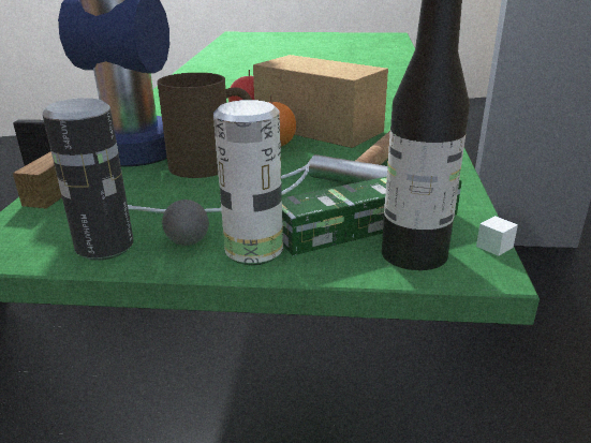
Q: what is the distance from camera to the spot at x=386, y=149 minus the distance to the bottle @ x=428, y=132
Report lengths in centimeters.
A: 27.2
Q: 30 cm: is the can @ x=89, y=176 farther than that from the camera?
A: Yes
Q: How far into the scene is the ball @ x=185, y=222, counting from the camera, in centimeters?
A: 50.8
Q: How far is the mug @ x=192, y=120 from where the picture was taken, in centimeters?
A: 65.3
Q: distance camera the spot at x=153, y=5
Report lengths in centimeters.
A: 68.7
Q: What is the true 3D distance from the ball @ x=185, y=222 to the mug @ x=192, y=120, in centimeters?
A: 18.6
